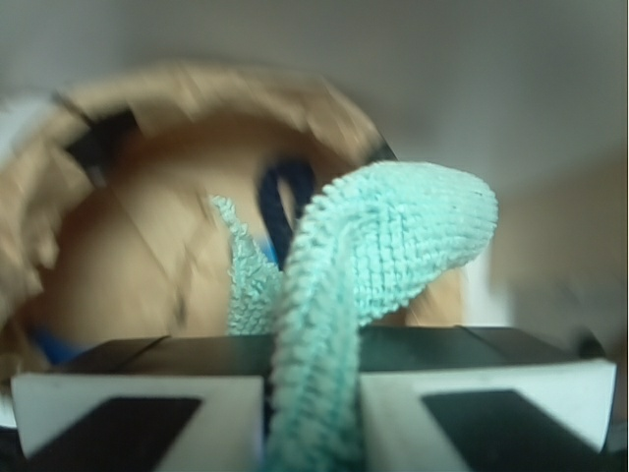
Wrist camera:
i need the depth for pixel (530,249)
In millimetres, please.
Around 317 millimetres.

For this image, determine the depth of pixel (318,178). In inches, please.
Estimated at 10.5 inches.

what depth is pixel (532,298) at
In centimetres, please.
Estimated at 30.3 centimetres.

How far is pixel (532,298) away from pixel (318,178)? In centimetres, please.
I'd say 23.9 centimetres.

